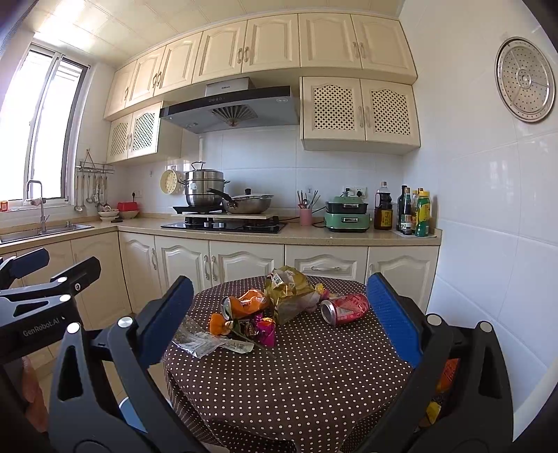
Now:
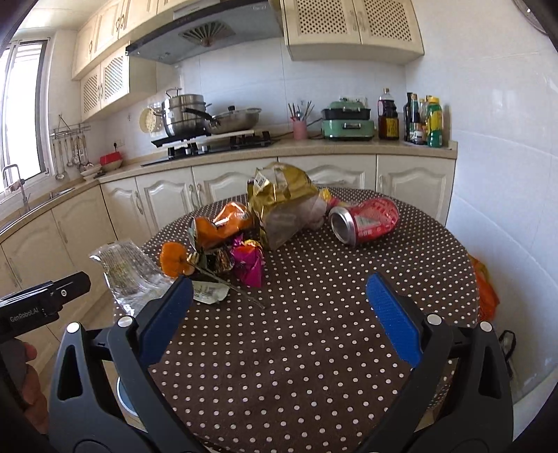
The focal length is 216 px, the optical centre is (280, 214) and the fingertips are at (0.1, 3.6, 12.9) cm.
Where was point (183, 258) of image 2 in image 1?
[224, 325]
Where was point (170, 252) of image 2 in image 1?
[216, 320]
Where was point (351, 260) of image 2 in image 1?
[331, 334]
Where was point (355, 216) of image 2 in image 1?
[336, 307]
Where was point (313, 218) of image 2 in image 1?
[309, 305]
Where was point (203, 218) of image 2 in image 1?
[233, 297]
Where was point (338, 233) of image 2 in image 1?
[325, 316]
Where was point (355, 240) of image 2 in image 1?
[335, 322]
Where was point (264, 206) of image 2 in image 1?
[279, 298]
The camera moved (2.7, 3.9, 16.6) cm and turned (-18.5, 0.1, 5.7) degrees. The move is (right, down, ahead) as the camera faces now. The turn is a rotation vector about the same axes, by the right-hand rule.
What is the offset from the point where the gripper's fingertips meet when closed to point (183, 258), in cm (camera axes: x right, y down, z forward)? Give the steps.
In image 1: (224, 325)
Lens distortion: large, but it mostly cancels out here
With the camera's turn undone = (224, 325) rotated by (18.5, -0.1, -5.7) degrees = (236, 251)
Disparity in x = 236 − 183 = 53 px
Pixels from centre = 236 − 280 = -44 px
Depth = (focal length × move right − pixels from centre × move ahead) / disparity = (216 × 2.7 − (-44) × 16.6) / 53 = (583.2 − (-730.4)) / 53 = 1313.6 / 53 = 24.8 cm
Right of the camera ≈ -12.2 cm
Down from the camera ≈ 5.6 cm
From the fingertips = (right, down, depth) − fingertips = (-12.2, 5.6, 24.8) − (0.1, 3.6, 12.9) = (-12.3, 2.0, 11.9) cm
Between the fingers? no
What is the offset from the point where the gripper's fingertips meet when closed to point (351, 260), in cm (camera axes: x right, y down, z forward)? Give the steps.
In image 1: (331, 334)
Lens distortion: too large to triangulate
Estimated depth ≈ 26.5 cm
Right of the camera ≈ 9.2 cm
Down from the camera ≈ 5.9 cm
From the fingertips = (right, down, depth) − fingertips = (9.2, 5.9, 26.5) − (0.1, 3.6, 12.9) = (9.1, 2.3, 13.6) cm
Between the fingers? no
